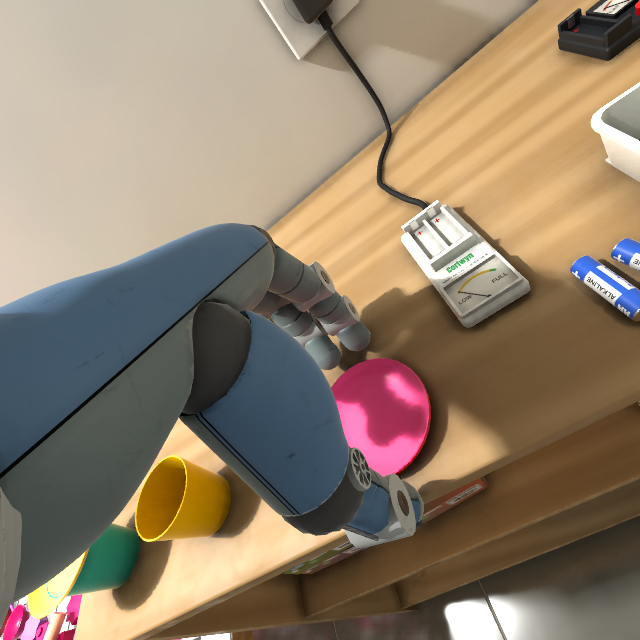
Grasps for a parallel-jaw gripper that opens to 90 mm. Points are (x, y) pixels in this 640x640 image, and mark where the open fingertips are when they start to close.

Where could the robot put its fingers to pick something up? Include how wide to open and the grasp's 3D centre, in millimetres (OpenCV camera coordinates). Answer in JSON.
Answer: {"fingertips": [[418, 285], [500, 238]], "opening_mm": 71, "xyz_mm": [113, -47, 299]}

